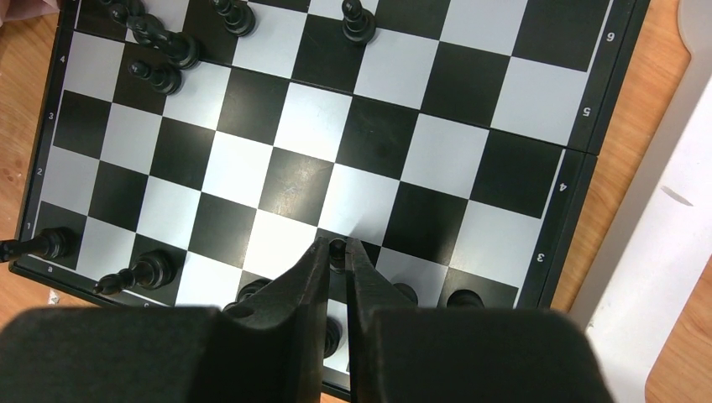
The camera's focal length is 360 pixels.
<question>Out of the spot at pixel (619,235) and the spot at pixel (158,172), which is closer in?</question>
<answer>spot at pixel (619,235)</answer>
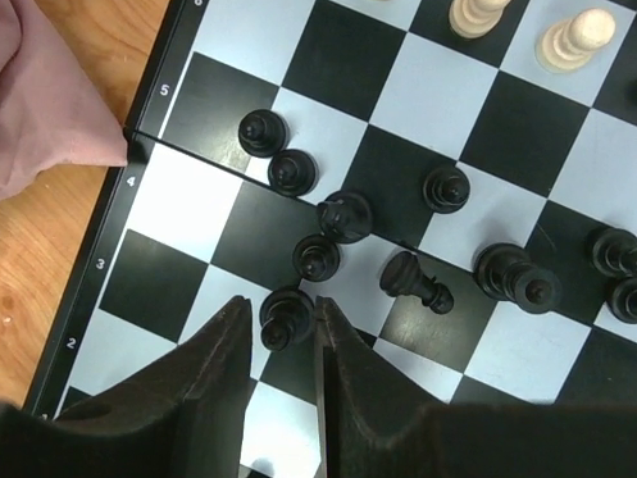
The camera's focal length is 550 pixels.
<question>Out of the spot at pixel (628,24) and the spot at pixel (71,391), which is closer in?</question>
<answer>spot at pixel (628,24)</answer>
